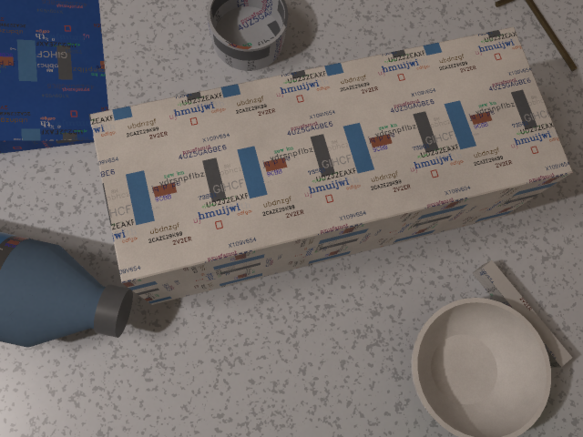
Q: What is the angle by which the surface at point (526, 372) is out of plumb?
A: Roughly 29 degrees.
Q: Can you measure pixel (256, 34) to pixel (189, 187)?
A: Roughly 18.0 cm.
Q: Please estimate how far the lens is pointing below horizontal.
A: Roughly 74 degrees.
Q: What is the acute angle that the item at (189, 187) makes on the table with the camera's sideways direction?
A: Roughly 15 degrees.
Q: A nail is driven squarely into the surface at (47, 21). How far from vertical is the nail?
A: Roughly 17 degrees.
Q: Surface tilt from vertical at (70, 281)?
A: Roughly 49 degrees.
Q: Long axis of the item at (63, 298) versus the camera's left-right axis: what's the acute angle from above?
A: Roughly 12 degrees.
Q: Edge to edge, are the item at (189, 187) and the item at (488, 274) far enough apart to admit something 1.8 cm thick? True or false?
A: True.
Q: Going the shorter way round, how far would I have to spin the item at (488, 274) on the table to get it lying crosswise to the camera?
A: Roughly 53 degrees.
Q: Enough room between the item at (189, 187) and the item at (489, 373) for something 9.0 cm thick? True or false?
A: False.
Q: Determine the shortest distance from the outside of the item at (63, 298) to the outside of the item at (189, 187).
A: Roughly 0.6 cm.
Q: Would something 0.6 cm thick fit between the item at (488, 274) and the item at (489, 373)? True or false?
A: True.
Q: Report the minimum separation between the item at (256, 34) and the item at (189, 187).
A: Roughly 5.6 cm.
